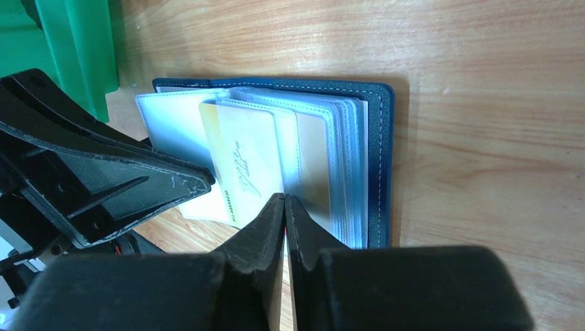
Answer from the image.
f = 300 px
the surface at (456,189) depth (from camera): 0.109 meters
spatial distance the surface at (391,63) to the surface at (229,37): 0.085 meters
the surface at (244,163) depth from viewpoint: 0.161 meters
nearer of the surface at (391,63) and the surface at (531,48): the surface at (531,48)
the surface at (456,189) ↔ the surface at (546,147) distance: 0.030 meters
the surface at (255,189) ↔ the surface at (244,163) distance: 0.016 meters
